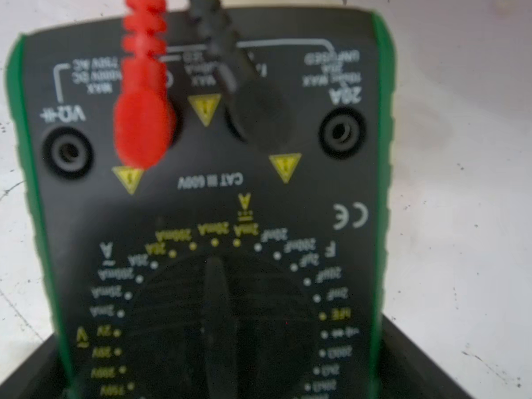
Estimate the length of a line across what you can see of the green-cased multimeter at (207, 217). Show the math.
Physical span ≈ 7.5 cm
Edges: (33, 217), (388, 217)
Span in pixels = 388 − 33 = 355 px
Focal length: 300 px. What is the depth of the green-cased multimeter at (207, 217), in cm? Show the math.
Distance from the camera = focal length × physical span ÷ span in pixels = 300 × 7.5 ÷ 355 = 6.3 cm
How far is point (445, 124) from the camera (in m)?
0.17
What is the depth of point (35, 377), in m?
0.07
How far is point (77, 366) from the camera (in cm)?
6.8
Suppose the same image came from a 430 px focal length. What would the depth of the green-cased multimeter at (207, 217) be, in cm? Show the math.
Distance from the camera = focal length × physical span ÷ span in pixels = 430 × 7.5 ÷ 355 = 9.1 cm
